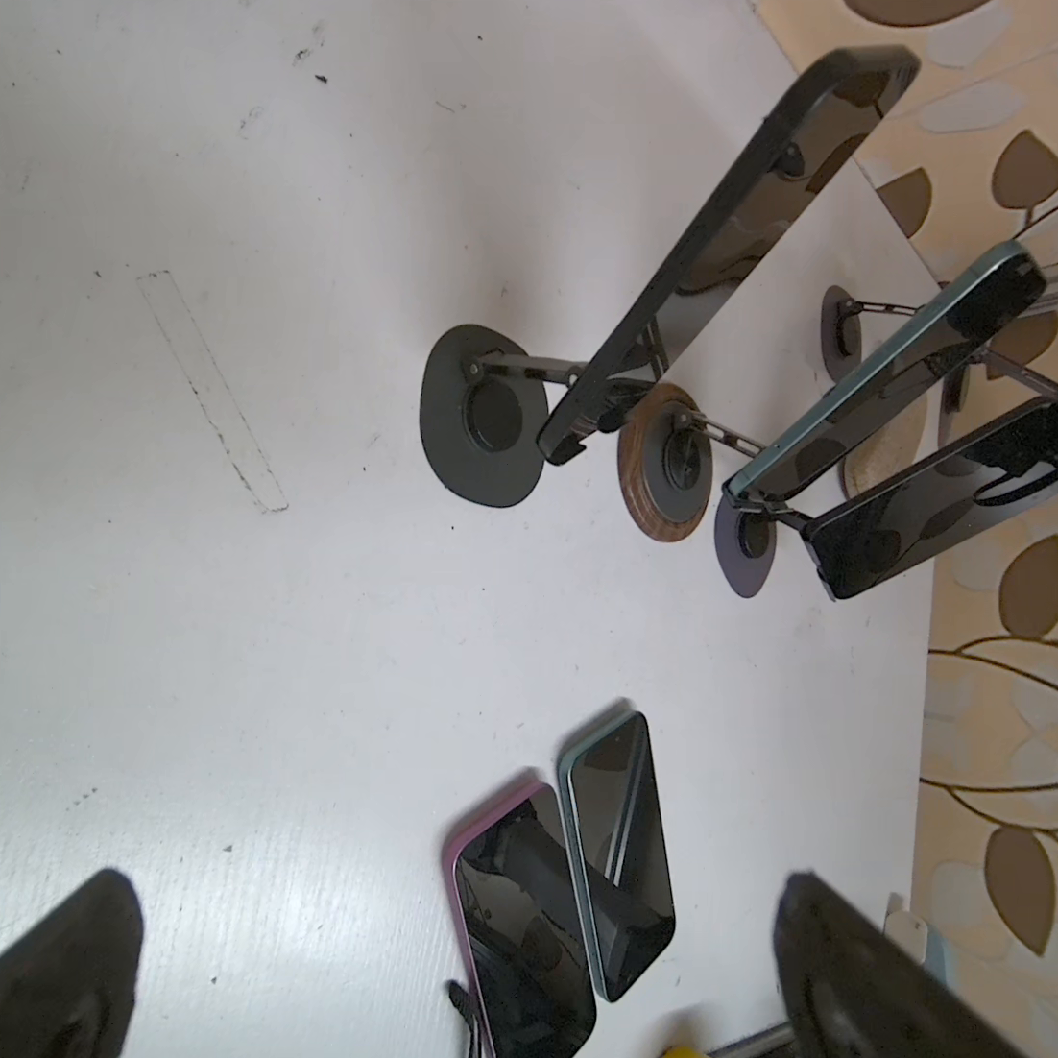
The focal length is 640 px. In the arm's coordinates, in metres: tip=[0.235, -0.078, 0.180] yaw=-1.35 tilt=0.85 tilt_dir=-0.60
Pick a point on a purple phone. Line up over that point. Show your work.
Purple phone: at (503, 855)
Going straight down, the gripper lands at: (152, 727)
Error right in the picture ≈ 0.157 m
Error up in the picture ≈ -0.075 m
Picture right, in the arm's axes = (cos(yaw), sin(yaw)) = (cos(-1.35), sin(-1.35)) = (0.219, -0.976)
Picture up, in the arm's axes = (-sin(yaw), cos(yaw)) = (0.976, 0.219)
Move = error right × picture right + error up × picture up = 0.157 × (0.219, -0.976) + (-0.075) × (0.976, 0.219) = (-0.039, -0.170) m
Target = tip + move = (0.235, -0.078) + (-0.039, -0.170) = (0.196, -0.248) m
Distance to move = √((-0.039)² + (-0.170)²) = 0.174 m
Lined up already (within 0.02 m)? 0.174 ≥ 0.02, so no
